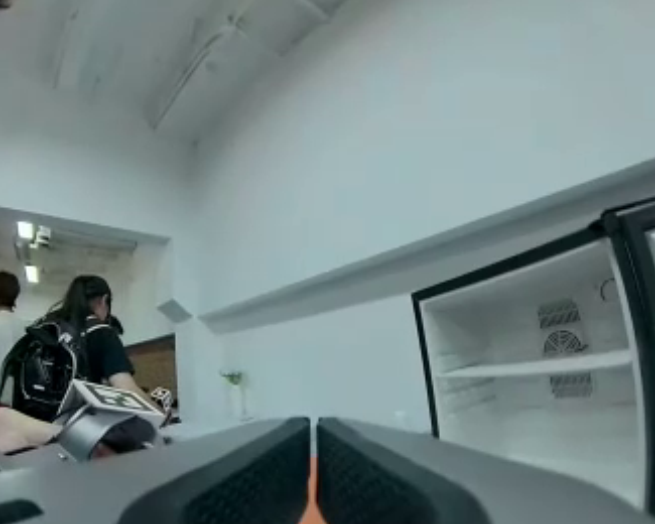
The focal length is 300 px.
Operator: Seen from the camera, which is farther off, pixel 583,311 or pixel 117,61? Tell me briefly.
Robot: Pixel 117,61 lies farther out.
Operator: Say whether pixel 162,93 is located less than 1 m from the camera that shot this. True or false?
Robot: false
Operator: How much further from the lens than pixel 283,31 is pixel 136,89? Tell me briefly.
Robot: Around 0.47 m deeper.
